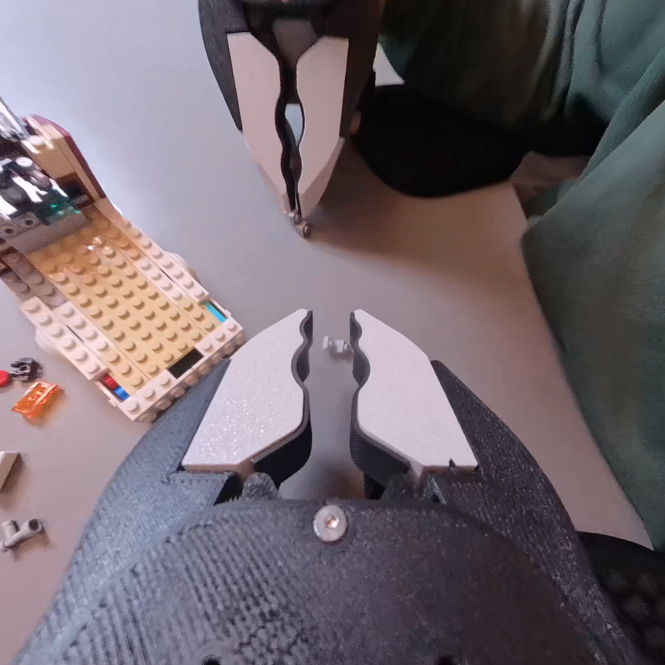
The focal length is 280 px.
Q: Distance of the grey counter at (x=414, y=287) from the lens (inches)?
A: Around 8.4 in
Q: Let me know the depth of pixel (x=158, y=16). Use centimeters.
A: Around 25.1 cm
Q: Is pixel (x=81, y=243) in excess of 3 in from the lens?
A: Yes
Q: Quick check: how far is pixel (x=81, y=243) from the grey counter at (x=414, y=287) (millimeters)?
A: Around 205 mm
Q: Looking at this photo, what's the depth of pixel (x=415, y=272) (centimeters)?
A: Around 21.9 cm
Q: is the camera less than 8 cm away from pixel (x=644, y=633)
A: No
